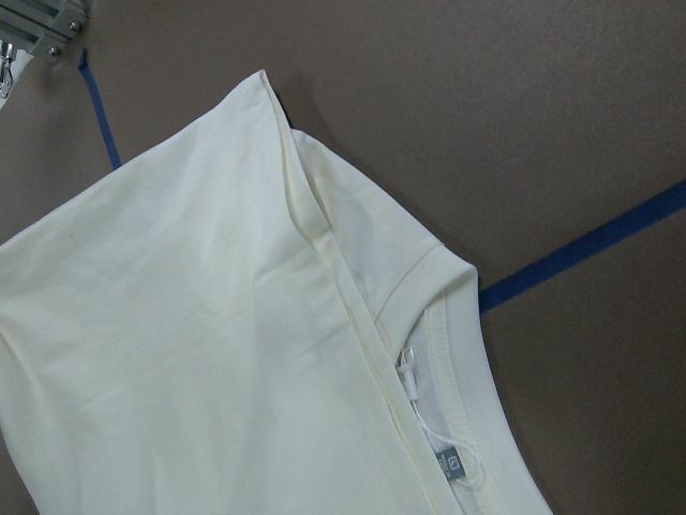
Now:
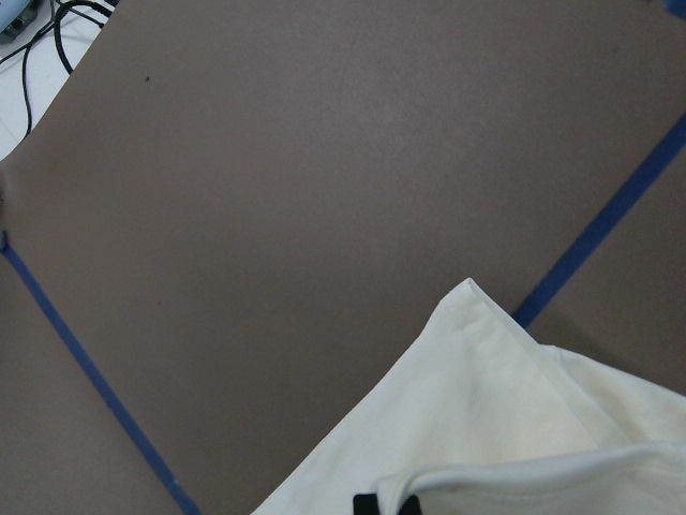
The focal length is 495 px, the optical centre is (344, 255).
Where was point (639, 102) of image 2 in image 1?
out of view
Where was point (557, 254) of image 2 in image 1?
[582, 231]
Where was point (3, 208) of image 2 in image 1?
[89, 25]
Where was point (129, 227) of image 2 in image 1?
[186, 75]
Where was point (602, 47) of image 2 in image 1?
out of view
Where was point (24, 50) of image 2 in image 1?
out of view
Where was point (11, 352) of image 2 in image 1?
[71, 164]
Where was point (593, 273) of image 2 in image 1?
[612, 263]
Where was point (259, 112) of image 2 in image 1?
out of view
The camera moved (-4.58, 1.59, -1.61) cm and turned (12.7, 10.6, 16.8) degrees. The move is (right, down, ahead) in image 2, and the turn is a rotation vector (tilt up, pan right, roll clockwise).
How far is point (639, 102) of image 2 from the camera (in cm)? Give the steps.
In image 1: out of view, so can't triangulate
Depth by eye ≈ 25.4 cm
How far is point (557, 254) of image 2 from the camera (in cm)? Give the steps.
In image 1: (582, 231)
Lens distortion: small
Without the rotation = (582, 231) rotated by (-12.7, -10.6, -16.8) degrees = (478, 287)
Disparity in x = 478 − 557 = -79 px
Pixels from centre = 478 − 344 = 134 px
Depth = (focal length × move right − pixels from centre × move ahead) ÷ disparity = (495 × (-4.58) − 134 × (-1.61)) ÷ (-79) = (-2267.1 − (-215.74)) ÷ (-79) = -2051.36 ÷ (-79) = 26.0 cm
